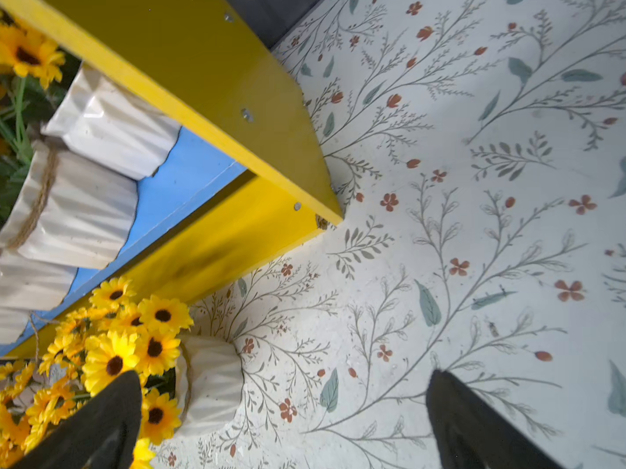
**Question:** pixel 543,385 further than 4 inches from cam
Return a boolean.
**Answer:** True

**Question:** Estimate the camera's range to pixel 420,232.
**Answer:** About 10.4 inches.

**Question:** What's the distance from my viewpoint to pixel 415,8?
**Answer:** About 12.9 inches.

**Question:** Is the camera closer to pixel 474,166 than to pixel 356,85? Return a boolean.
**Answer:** True

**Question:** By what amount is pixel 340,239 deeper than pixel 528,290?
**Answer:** About 3.5 inches.

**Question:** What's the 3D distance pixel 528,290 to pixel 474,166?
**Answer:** About 3.8 inches.

